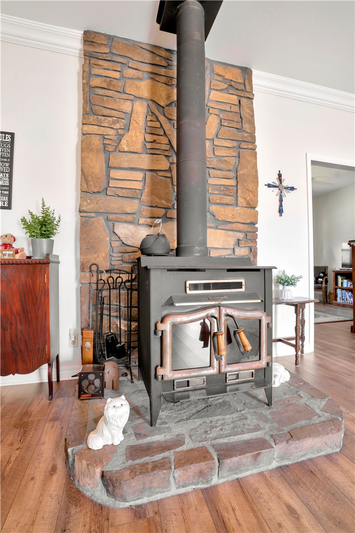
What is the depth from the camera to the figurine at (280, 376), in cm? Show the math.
Edges: (276, 362), (276, 387)
True size parallel to the image plane: about 17.8 cm
Apparent size = 387 - 362 = 25 px
Focal length: about 240 px
Depth = focal length * true size / apparent size = 240 * 17.8 / 25 = 170.9 cm
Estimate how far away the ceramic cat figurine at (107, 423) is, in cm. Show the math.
Edges: (123, 395), (94, 450)
True size parallel to the image plane: about 28.7 cm
Apparent size = sqrt((123 - 94)^2 + (450 - 395)^2) = 62 px
Depth = focal length * true size / apparent size = 240 * 28.7 / 62 = 111.1 cm
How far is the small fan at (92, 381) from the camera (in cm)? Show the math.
Edges: (91, 364), (91, 398)
True size parallel to the image plane: about 21.5 cm
Apparent size = 398 - 364 = 34 px
Depth = focal length * true size / apparent size = 240 * 21.5 / 34 = 151.8 cm
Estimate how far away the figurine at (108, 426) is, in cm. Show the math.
Edges: (123, 395), (94, 450)
True size parallel to the image plane: about 28.7 cm
Apparent size = sqrt((123 - 94)^2 + (450 - 395)^2) = 62 px
Depth = focal length * true size / apparent size = 240 * 28.7 / 62 = 111.1 cm
